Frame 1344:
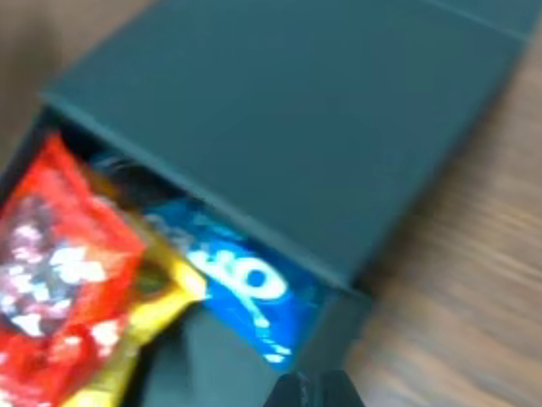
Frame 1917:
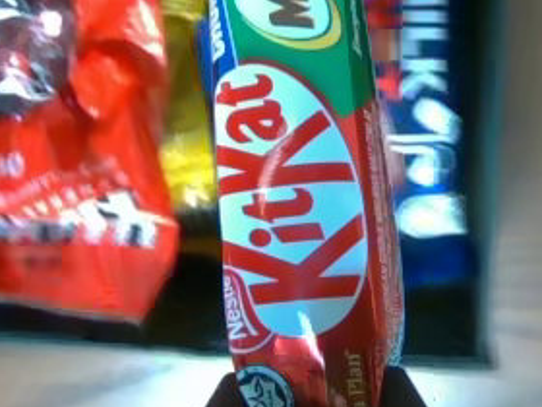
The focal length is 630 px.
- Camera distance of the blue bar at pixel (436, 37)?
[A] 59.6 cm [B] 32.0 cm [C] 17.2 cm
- [C] 17.2 cm
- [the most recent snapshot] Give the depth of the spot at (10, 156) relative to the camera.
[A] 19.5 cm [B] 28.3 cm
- [A] 19.5 cm
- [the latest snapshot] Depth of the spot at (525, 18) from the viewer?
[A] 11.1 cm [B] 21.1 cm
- [B] 21.1 cm
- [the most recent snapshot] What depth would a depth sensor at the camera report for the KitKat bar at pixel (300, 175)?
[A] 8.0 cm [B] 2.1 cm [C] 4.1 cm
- [A] 8.0 cm
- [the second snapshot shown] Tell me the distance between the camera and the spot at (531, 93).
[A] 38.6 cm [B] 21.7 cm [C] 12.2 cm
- [B] 21.7 cm
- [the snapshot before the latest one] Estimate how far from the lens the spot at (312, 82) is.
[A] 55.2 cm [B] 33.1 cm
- [B] 33.1 cm
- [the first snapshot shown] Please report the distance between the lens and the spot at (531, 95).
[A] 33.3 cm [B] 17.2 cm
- [A] 33.3 cm
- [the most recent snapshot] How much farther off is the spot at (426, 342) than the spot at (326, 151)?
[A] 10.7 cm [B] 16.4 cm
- [A] 10.7 cm
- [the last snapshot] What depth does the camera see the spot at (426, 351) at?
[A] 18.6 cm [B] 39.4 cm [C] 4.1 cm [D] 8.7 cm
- [A] 18.6 cm
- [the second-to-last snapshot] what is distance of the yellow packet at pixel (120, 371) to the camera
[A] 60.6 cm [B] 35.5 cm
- [B] 35.5 cm
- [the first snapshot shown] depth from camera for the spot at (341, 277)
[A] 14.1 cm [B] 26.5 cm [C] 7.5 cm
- [B] 26.5 cm
